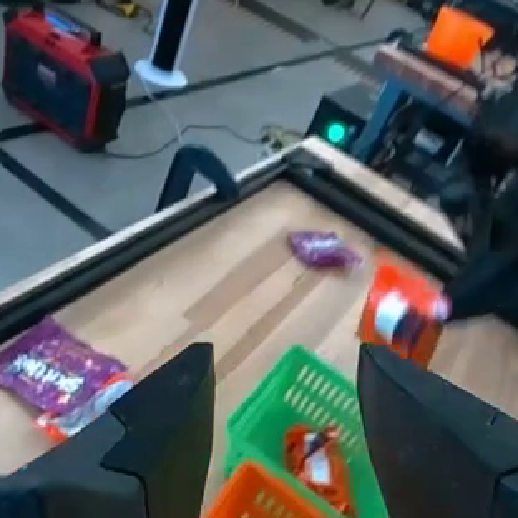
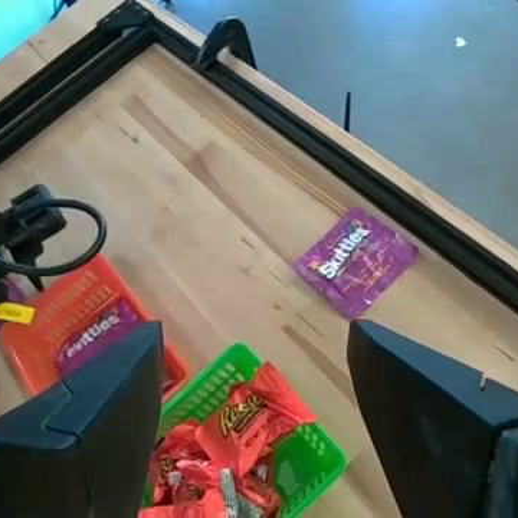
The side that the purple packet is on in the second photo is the right.
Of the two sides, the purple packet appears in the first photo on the left.
